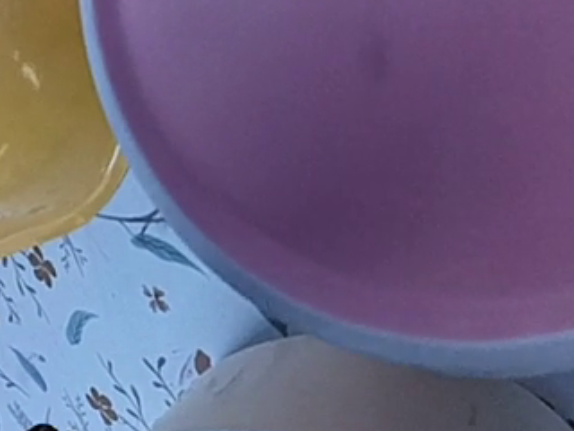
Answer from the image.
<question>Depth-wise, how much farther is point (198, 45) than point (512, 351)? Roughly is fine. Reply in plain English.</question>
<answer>Point (198, 45) is 0.02 m farther back.</answer>
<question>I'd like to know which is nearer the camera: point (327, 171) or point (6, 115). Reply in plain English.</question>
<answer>Point (327, 171).</answer>
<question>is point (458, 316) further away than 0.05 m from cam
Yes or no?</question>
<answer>yes</answer>
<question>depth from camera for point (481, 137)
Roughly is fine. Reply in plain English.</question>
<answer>It's about 0.07 m away.</answer>
